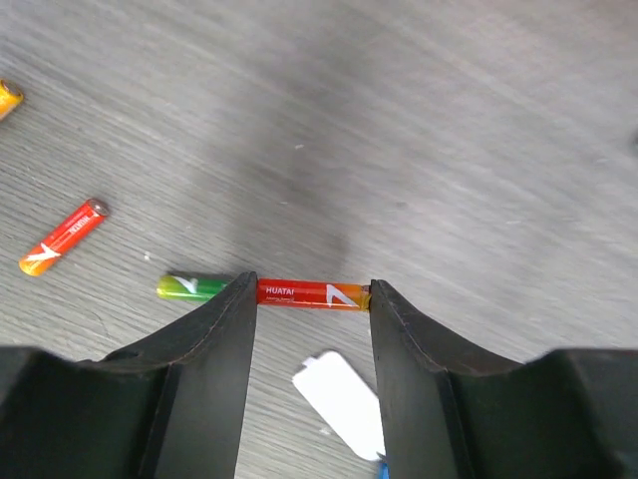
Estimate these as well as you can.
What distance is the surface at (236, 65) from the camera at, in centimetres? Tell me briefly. The depth is 16.1 cm.
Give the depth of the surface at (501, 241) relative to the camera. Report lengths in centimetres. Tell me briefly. 18.6 cm, roughly.
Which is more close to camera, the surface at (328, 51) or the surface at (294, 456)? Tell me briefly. It's the surface at (328, 51).
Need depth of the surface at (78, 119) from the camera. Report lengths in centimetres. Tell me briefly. Depth: 16.2 cm.
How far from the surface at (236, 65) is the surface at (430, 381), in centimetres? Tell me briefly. approx 14.5 cm
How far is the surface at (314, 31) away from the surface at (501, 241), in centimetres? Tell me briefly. Around 12.7 cm, point to point.
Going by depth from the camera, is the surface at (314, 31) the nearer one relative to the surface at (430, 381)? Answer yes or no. no
